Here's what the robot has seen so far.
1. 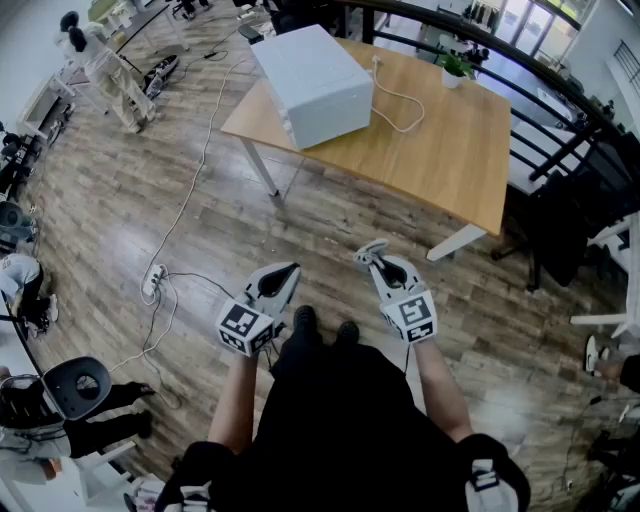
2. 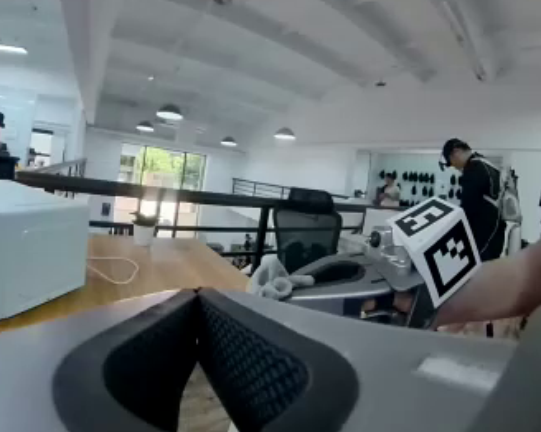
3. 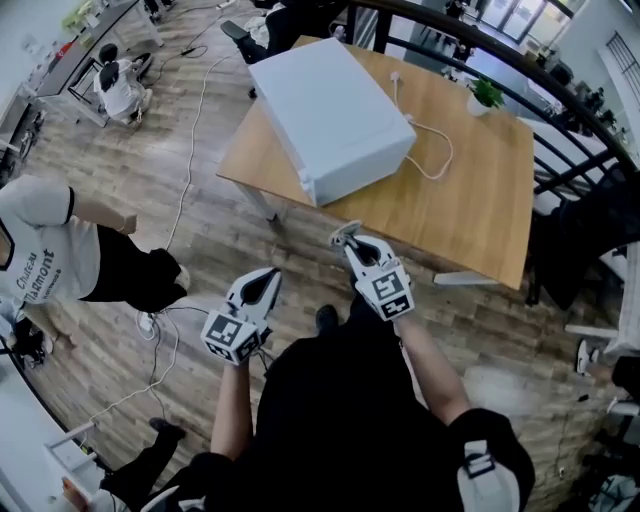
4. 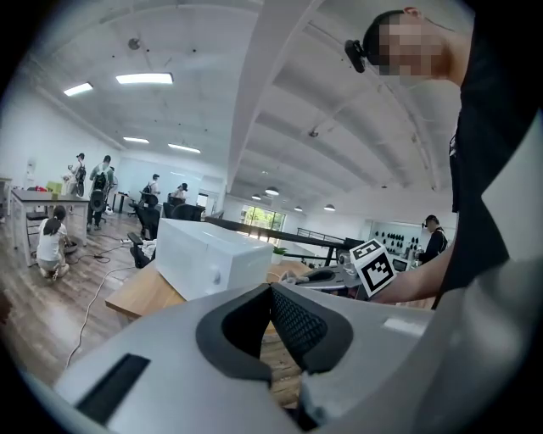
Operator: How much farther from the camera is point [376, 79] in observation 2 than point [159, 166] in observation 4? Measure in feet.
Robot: 5.0 ft
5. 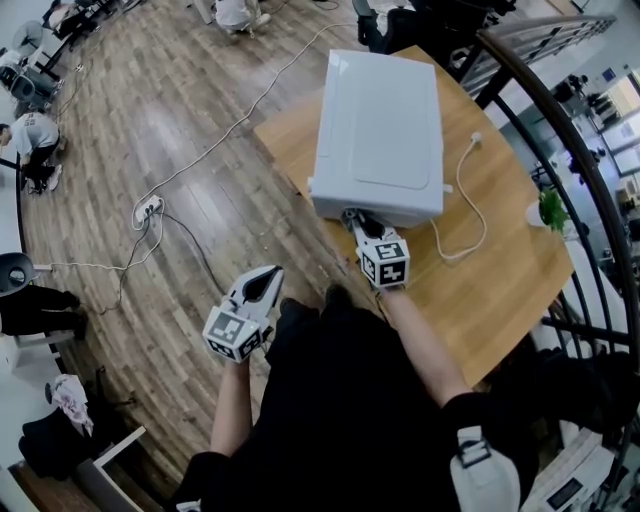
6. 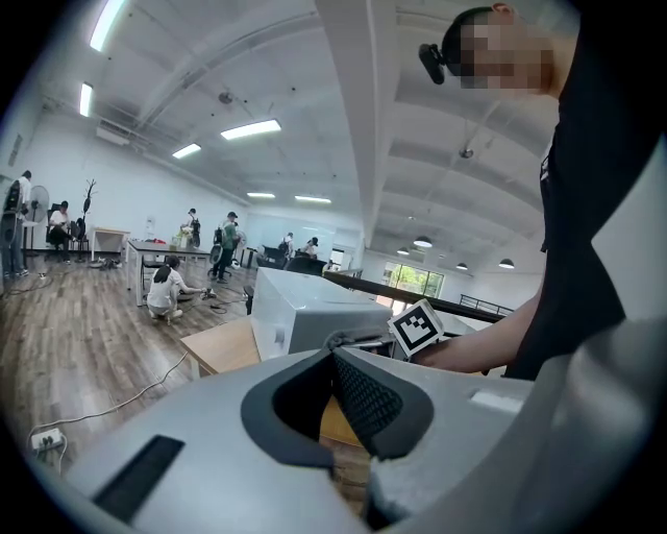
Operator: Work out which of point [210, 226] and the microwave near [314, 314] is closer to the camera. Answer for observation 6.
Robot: The microwave near [314, 314]
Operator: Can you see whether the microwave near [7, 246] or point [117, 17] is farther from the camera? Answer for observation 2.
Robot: Point [117, 17]
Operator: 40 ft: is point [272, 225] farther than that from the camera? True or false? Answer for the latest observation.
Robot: False
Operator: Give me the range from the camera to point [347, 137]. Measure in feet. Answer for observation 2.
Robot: 19.7 ft
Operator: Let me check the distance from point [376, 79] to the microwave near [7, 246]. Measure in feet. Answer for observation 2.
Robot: 22.1 ft
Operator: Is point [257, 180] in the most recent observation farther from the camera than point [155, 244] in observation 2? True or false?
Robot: True
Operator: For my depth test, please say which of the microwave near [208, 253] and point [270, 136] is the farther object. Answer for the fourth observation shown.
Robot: Point [270, 136]
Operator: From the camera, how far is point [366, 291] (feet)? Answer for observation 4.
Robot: 0.6 ft
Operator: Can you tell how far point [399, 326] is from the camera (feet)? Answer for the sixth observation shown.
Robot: 0.8 ft
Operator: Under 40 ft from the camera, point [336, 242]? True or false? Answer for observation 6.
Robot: True
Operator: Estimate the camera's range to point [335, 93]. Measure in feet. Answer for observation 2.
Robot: 19.4 ft
